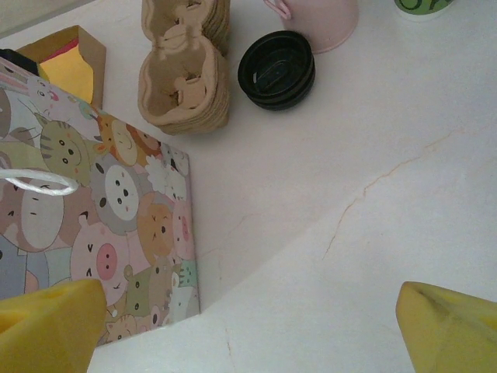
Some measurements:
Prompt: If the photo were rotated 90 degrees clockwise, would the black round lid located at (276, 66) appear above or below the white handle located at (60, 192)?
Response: Below.

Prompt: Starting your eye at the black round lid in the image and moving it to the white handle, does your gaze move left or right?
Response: Left.

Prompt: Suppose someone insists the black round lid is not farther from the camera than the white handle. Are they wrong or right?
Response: Wrong.

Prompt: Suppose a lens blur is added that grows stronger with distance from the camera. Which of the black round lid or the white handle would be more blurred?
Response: The black round lid.

